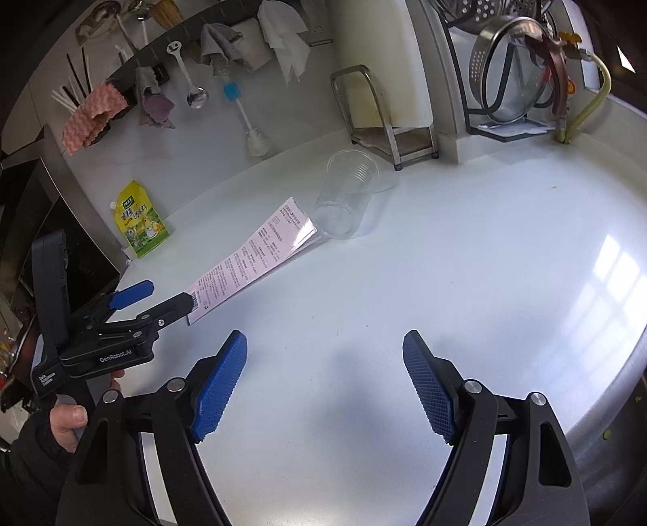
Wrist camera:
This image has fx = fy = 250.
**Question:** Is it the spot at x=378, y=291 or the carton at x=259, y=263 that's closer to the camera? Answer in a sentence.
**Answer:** Out of the spot at x=378, y=291 and the carton at x=259, y=263, closest to the camera is the spot at x=378, y=291.

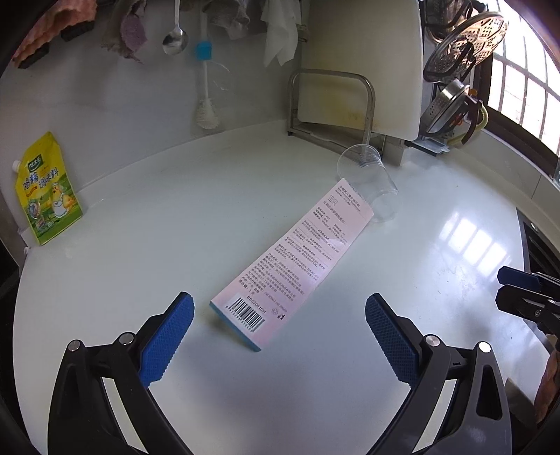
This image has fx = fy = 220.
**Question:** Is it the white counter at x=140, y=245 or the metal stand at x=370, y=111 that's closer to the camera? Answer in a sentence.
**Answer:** Out of the white counter at x=140, y=245 and the metal stand at x=370, y=111, closest to the camera is the white counter.

